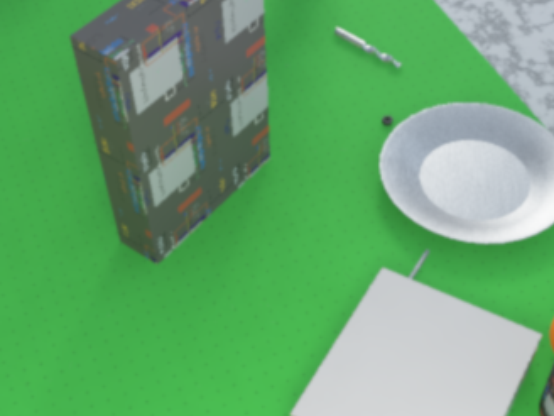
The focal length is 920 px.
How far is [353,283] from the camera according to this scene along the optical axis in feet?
3.377

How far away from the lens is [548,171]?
3.673 ft

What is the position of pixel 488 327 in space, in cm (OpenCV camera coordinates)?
(21.4, 12.0, 92.3)

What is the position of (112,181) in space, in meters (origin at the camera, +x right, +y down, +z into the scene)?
(-0.175, -0.028, 0.991)

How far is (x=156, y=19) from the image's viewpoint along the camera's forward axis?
0.869m

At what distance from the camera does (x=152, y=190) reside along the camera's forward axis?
976 millimetres

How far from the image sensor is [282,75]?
126.8 centimetres

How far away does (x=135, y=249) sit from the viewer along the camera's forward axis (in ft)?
3.487

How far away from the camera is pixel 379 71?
49.91 inches

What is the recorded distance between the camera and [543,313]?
39.18 inches

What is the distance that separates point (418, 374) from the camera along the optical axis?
35.00 inches

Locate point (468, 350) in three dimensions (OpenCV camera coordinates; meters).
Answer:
(0.190, 0.141, 0.905)
